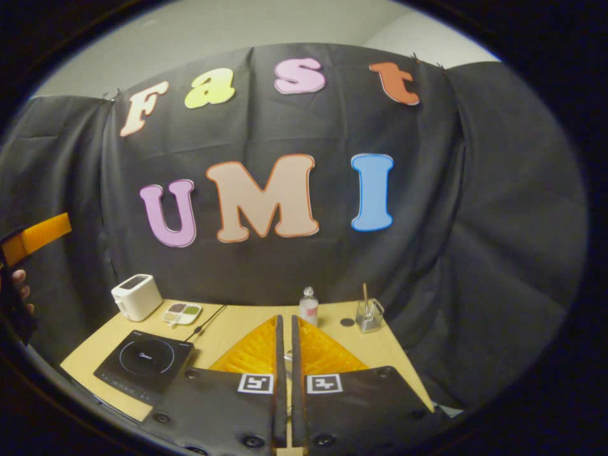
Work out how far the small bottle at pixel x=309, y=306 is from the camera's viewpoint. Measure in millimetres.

Estimated at 611 millimetres.

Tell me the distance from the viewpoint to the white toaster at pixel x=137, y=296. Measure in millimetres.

Approximately 578 millimetres.

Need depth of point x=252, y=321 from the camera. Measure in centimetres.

I'd say 69.3 centimetres.

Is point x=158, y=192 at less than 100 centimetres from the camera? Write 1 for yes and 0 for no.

1

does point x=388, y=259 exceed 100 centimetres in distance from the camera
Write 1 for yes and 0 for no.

0

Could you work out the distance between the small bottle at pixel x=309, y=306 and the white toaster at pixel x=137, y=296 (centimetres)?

Somewhere around 69.9 centimetres.

